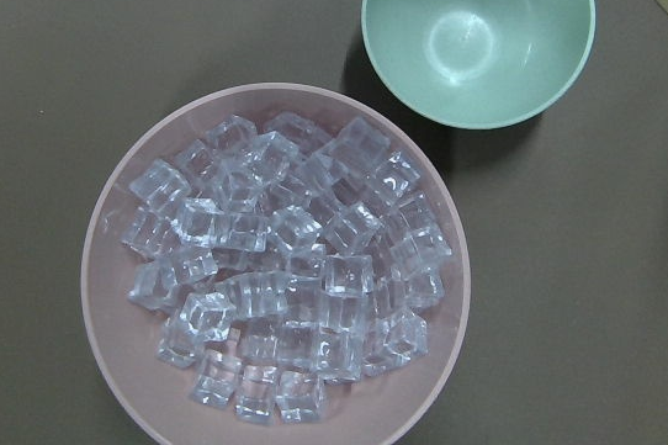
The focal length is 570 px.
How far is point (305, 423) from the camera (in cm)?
32.2
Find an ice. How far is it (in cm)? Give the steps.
Position in the image: (300, 390)
Edges: (276, 396), (325, 396)
Span in pixels = 325 - 276 = 49 px
Physical span ≈ 2.8 cm
Depth = focal length * physical span / span in pixels = 570 * 2.8 / 49 = 32.6 cm
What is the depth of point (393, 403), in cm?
30.3
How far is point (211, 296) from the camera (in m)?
0.33
